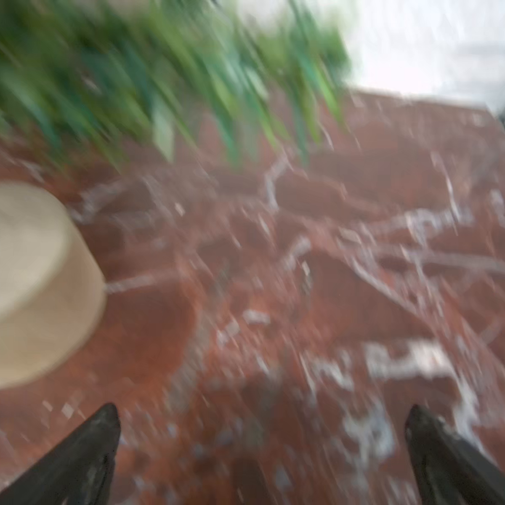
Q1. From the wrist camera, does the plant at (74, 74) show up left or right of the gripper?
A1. left

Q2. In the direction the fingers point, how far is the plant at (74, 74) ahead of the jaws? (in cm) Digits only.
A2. 0.8

